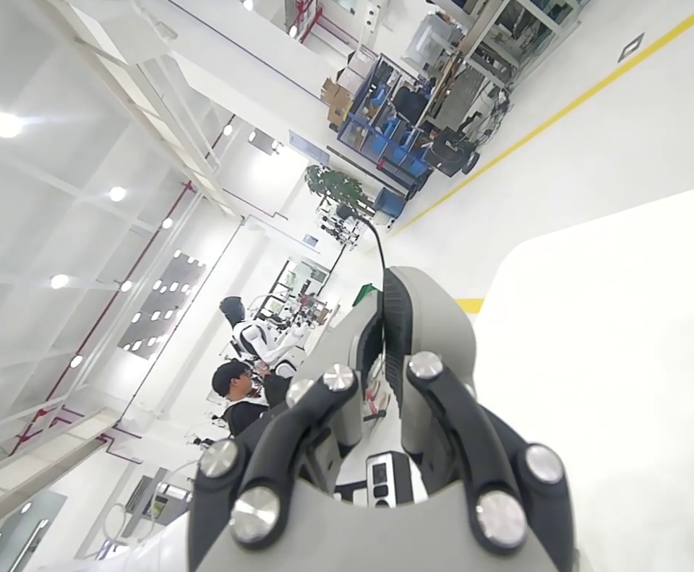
Q: Checking: how far is the spot at pixel 416,308 from the spot at pixel 253,217?
A) 7.4 metres
B) 10.5 metres
C) 14.7 metres
A: A) 7.4 metres
Q: Checking: how far is the spot at pixel 16,91 from the spot at pixel 144,167?
A) 1.9 metres
B) 1.0 metres
C) 0.5 metres
D) 0.2 metres
A: A) 1.9 metres
Q: Checking: how far is the spot at pixel 658,89 from the spot at pixel 678,508?
A) 4.7 metres
B) 2.0 metres
C) 3.0 metres
D) 7.2 metres
A: B) 2.0 metres
Q: What's the camera's distance to the spot at pixel 416,308?
A) 0.2 metres
B) 0.1 metres
A: B) 0.1 metres
Q: Which one is less deep in the scene, the spot at pixel 253,217 or the spot at pixel 658,89?
A) the spot at pixel 253,217
B) the spot at pixel 658,89
A: B) the spot at pixel 658,89
Q: Given the spot at pixel 16,91 and the spot at pixel 144,167, return the one closer to the camera.
A) the spot at pixel 16,91
B) the spot at pixel 144,167
A: A) the spot at pixel 16,91
